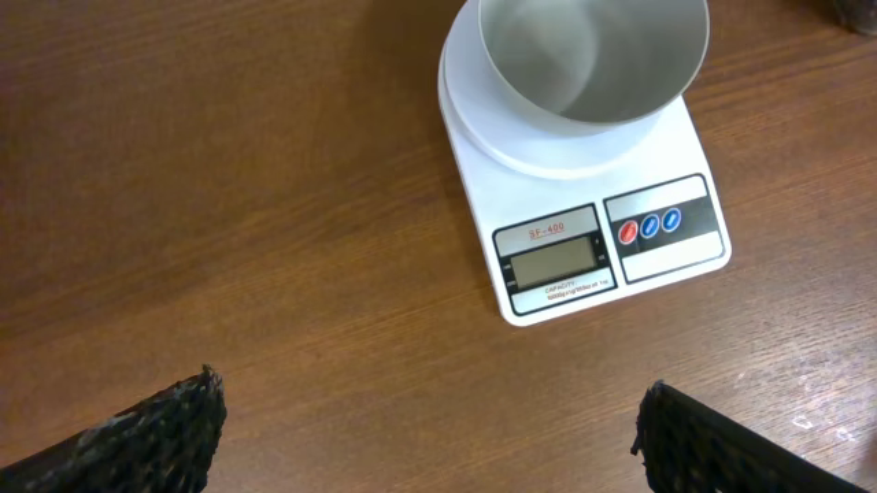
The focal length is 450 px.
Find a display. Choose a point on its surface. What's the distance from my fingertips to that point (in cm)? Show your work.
Where the fingertips would meet: pixel (434, 405), depth ≈ 9.5 cm
Display: pixel (565, 259), depth ≈ 27.8 cm
Forward = object depth - fingertip depth = 27.8 - 9.5 = 18.3 cm
Right of the fingertips ≈ 8.0 cm
Down from the fingertips ≈ -2.6 cm
Total distance = √(forward² + right² + down²) = √(18.3² + 8.0² + (-2.6)²) = 20.1 cm
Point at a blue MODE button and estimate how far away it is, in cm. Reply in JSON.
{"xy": [672, 221], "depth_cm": 28.1}
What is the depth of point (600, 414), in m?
0.282
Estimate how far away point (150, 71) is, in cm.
31.8
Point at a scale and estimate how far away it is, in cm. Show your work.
Pixel: (595, 206)
Edges: (461, 174), (686, 108)
Size in pixels = √((686 - 461)² + (174 - 108)²) = 234 px
True size ≈ 15.4 cm
Distance = focal length · true size / size in pixels = 450 · 15.4 / 234 = 29.6 cm
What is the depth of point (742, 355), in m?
0.287
